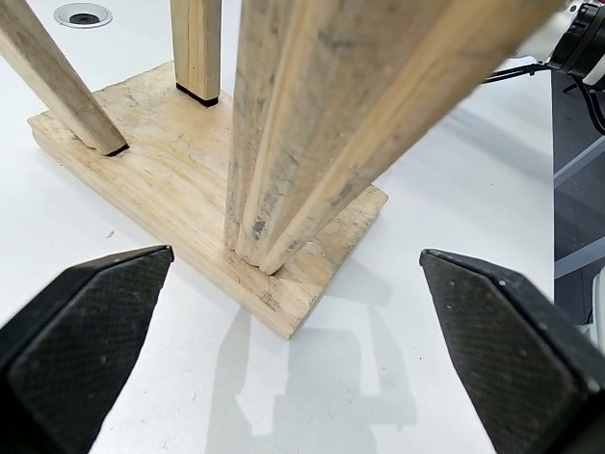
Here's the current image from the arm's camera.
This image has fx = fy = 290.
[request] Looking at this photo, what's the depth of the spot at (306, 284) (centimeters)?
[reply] The depth is 17.8 cm.
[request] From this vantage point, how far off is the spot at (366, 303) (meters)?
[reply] I'd say 0.206 m.
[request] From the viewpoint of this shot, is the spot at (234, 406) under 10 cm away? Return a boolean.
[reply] false
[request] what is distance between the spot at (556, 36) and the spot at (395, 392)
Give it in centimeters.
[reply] About 35.5 cm.
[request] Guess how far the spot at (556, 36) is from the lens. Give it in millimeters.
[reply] Around 282 mm.
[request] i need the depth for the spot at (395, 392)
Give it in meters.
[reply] Roughly 0.177 m.
